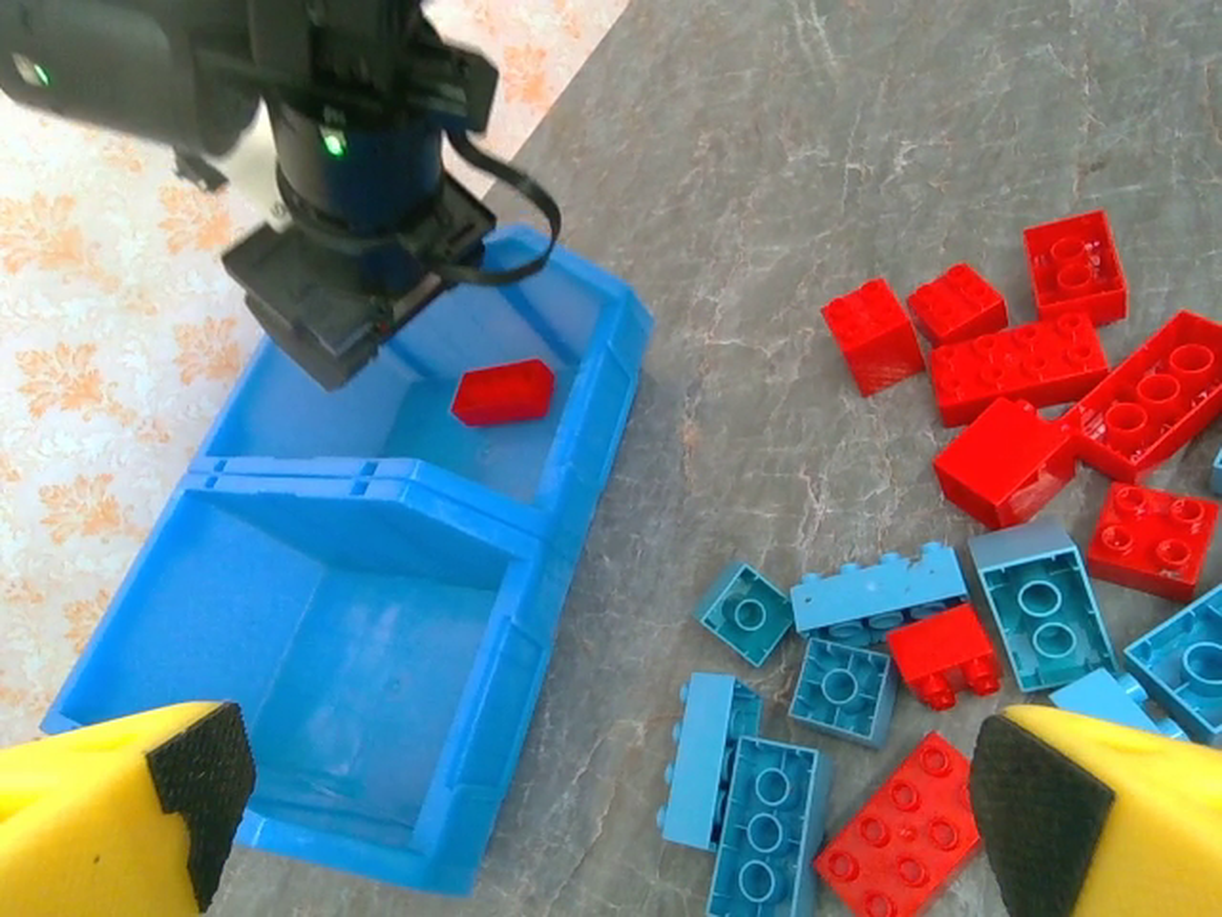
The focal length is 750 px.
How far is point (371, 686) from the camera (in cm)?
43.6
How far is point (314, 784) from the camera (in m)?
0.417
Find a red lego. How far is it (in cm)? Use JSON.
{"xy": [902, 849], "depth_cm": 25.0}
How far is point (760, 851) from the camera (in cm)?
26.8
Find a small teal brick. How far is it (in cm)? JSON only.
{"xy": [846, 682], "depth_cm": 29.1}
